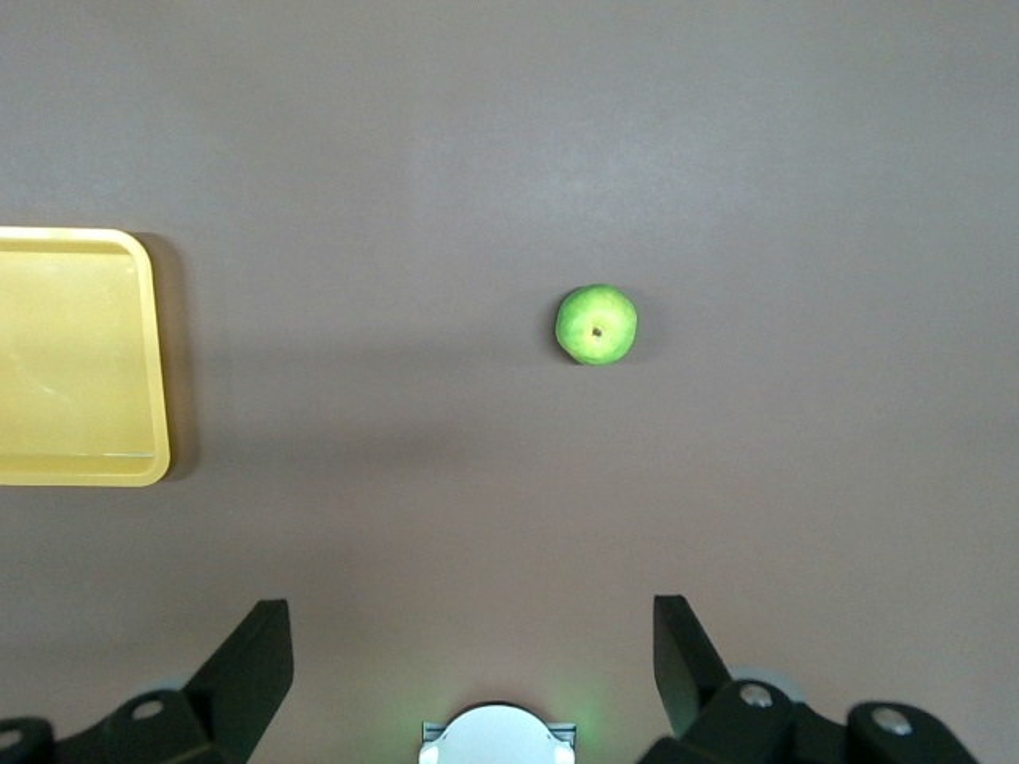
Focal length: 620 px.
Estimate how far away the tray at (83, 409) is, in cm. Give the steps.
Real size ≈ 26.2 cm
Edge pixels: (85, 229), (85, 484)
Size in the image = 484 − 229 = 255 px
Distance from the camera = focal length × real size ÷ size in the image = 620 × 26.2 ÷ 255 = 63.7 cm
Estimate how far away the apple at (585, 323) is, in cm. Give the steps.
Real size ≈ 7.5 cm
Edge pixels: (556, 323), (636, 323)
Size in the image = 636 − 556 = 80 px
Distance from the camera = focal length × real size ÷ size in the image = 620 × 7.5 ÷ 80 = 58.1 cm
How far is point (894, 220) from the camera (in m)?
0.624
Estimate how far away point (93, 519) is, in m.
0.683
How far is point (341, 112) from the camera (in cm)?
59.6
